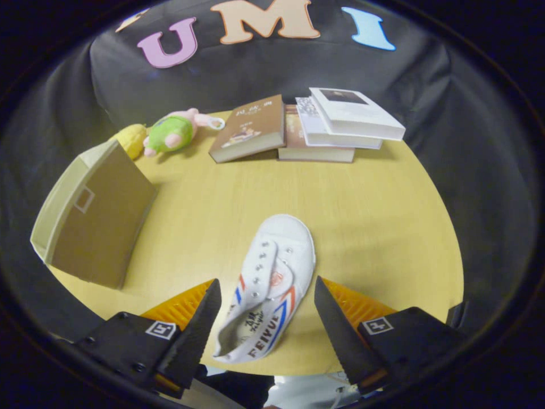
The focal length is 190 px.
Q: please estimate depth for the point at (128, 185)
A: Approx. 289 mm.
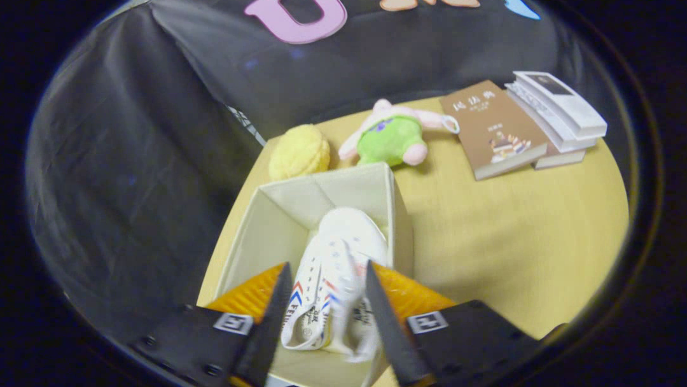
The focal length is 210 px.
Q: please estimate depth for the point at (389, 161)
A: Approx. 384 mm.
